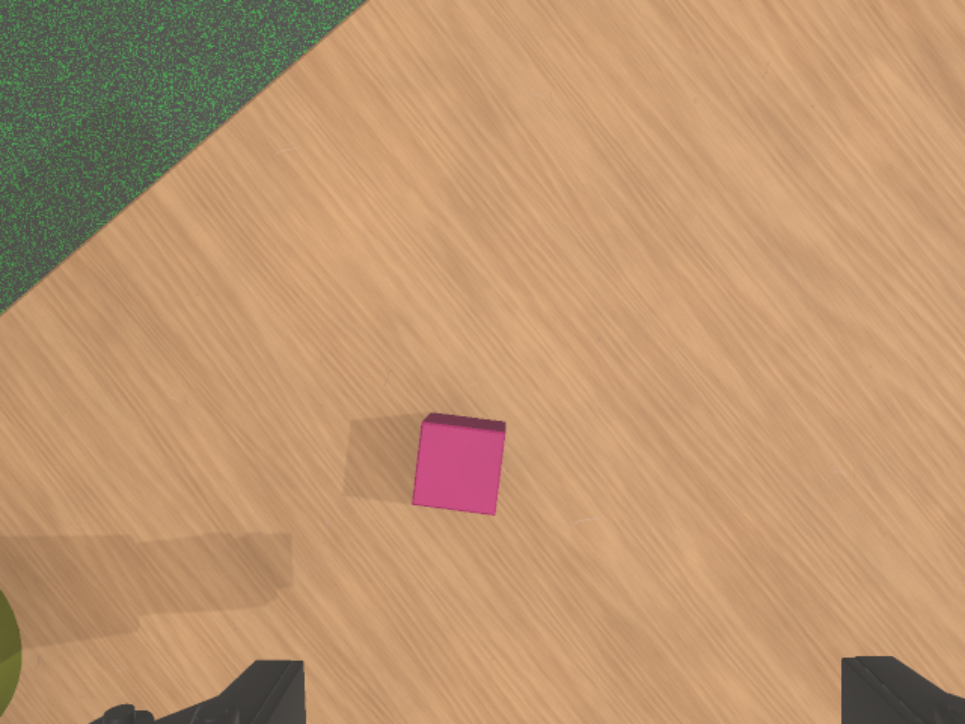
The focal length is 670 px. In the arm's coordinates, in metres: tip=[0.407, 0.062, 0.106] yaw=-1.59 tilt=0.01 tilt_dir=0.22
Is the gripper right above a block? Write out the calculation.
Block: at (459, 463)
Spot straight below the gripper: (537, 510)
Error right in the image: about -0.029 m
Error up in the image: about 0.025 m
Image right, in the arm's axes = (cos(yaw), sin(yaw)) = (cos(-1.59), sin(-1.59)) = (-0.019, -1.000)
Image up, in the arm's axes = (-sin(yaw), cos(yaw)) = (1.000, -0.019)
Move = error right * image right + error up * image up = -0.029 * (-0.019, -1.000) + 0.025 * (1.000, -0.019) = (0.026, 0.029) m
Goal = tip + move = (0.407, 0.062) + (0.026, 0.029) = (0.433, 0.091) m
Length of the move = sqrt(0.026^2 + 0.029^2) = 0.039 m
Lined up (within 0.02 m)? 0.039 >= 0.02, so no
